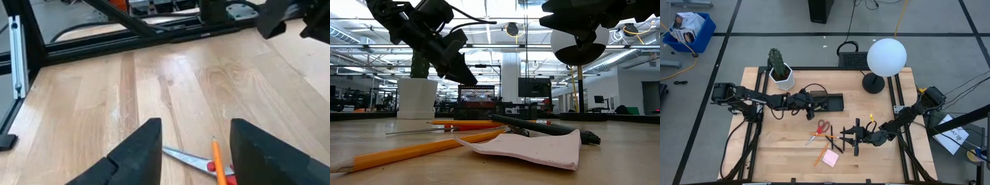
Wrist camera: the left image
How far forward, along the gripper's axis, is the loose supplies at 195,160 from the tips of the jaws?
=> 173 mm
